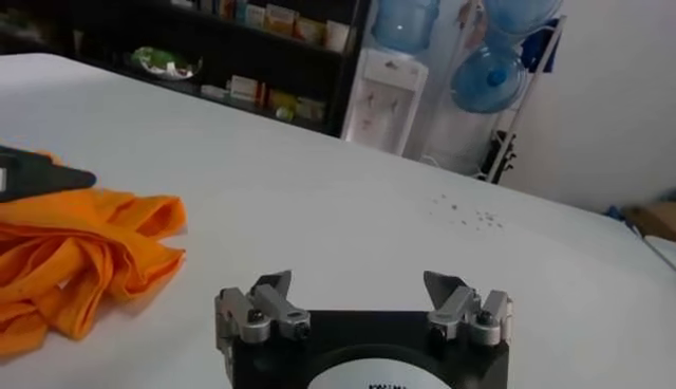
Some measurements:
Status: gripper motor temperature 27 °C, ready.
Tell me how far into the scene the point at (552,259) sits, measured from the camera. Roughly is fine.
0.5 m.
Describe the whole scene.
A white table fills most of the view, with a bunched-up orange cloth and a dark object at the left and a small patch of dark specks toward the far side. The open gripper is at the bottom edge. Behind the table are dark shelves holding small boxes, a white water dispenser, and large blue water bottles on a rack.
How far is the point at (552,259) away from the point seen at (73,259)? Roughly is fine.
0.5 m.
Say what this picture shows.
A gripper faces a white table with a crumpled orange cloth on the left, with shelves and a water dispenser in the background.
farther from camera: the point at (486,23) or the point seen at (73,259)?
The point at (486,23).
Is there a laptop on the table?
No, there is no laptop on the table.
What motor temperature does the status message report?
The status message reports a gripper motor temperature of 27 °C.
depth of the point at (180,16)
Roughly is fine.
1.9 m.
